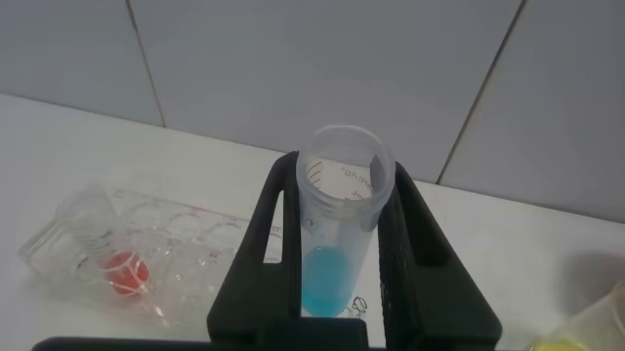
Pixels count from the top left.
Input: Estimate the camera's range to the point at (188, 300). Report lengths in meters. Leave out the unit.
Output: 0.274
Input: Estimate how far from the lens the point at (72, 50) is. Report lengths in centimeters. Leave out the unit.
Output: 41.0
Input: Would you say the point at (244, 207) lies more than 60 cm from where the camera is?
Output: no
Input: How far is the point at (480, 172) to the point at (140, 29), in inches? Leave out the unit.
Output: 17.5
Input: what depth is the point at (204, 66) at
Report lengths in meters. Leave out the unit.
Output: 0.383
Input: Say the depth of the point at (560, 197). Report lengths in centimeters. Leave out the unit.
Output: 38.8
